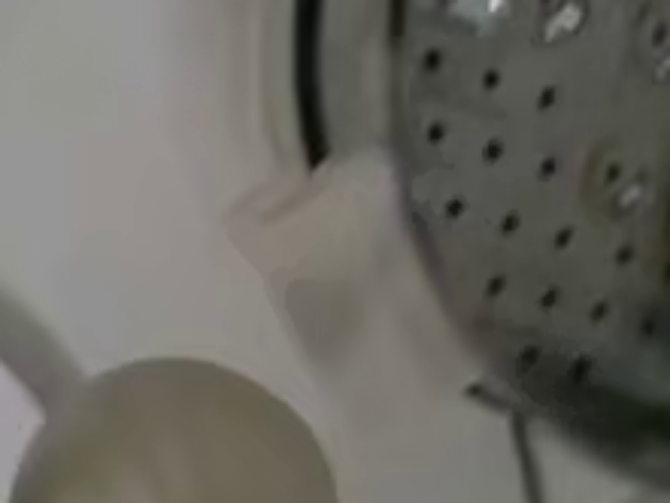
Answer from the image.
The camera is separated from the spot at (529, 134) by 372 mm.
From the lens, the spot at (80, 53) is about 438 mm away.
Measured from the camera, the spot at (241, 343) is 493 mm away.
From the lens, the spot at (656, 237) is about 404 mm away.
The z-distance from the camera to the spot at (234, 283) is 486 mm.
